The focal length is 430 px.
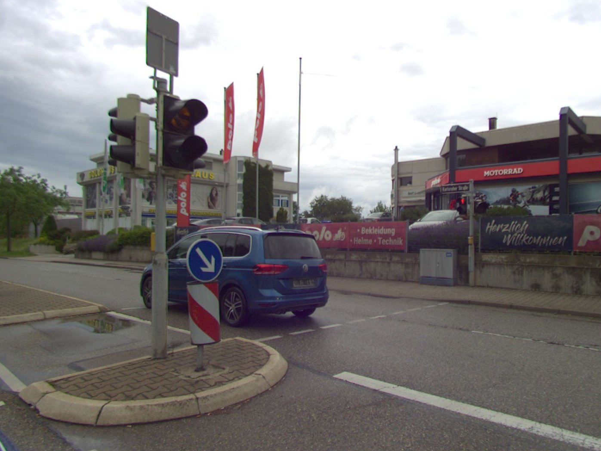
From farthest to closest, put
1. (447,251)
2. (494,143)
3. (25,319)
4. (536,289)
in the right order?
(494,143) > (447,251) > (536,289) > (25,319)

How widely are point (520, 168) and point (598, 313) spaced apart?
2070 centimetres

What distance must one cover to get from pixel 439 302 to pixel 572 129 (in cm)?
2604

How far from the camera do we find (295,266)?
244 inches

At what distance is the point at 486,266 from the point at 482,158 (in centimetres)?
2512

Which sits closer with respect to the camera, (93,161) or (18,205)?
(18,205)

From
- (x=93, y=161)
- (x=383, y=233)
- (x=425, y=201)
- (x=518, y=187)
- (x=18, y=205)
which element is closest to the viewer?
(x=383, y=233)

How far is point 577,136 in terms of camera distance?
29370 millimetres

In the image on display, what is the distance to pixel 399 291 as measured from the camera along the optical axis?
12.3 m

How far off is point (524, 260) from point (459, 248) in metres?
1.98

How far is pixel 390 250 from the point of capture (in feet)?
47.9

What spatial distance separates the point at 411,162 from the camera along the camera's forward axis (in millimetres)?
40904

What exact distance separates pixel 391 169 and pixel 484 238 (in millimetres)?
32279

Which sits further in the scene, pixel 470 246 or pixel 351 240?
pixel 351 240

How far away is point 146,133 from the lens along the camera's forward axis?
4.67m

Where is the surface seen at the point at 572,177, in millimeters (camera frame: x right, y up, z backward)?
(16368, 2808, -24497)

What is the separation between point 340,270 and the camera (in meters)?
6.63

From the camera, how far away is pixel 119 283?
49.7ft

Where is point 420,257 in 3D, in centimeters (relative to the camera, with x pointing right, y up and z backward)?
(393, -100, -1370)

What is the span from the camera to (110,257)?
3031 centimetres

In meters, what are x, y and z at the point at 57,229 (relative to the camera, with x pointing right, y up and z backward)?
(-33.95, -0.51, -63.78)

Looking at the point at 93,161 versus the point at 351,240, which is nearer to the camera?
the point at 351,240

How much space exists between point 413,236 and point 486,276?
115 inches
